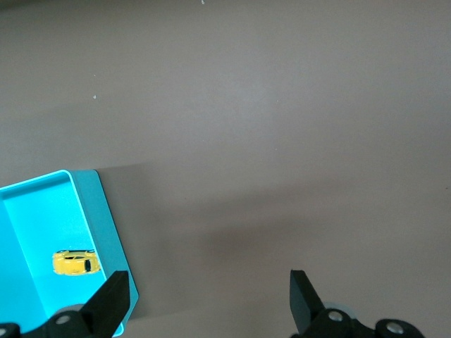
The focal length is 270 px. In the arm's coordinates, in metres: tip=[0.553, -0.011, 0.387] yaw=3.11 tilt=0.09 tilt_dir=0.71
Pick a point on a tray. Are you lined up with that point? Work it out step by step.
Tray: at (105, 219)
Spot straight below the gripper: (235, 173)
Error right in the image ~ -0.260 m
Error up in the image ~ -0.083 m
Image right, in the arm's axes = (cos(yaw), sin(yaw)) = (cos(3.11), sin(3.11)) = (-1.000, 0.032)
Image up, in the arm's axes = (-sin(yaw), cos(yaw)) = (-0.032, -1.000)
Move = error right * image right + error up * image up = -0.260 * (-1.000, 0.032) + (-0.083) * (-0.032, -1.000) = (0.263, 0.075) m
New position = tip + move = (0.553, -0.011) + (0.263, 0.075) = (0.816, 0.064) m
Length of the move = sqrt(0.263**2 + 0.075**2) = 0.273 m
Lined up (within 0.02 m)? 0.273 >= 0.02, so no
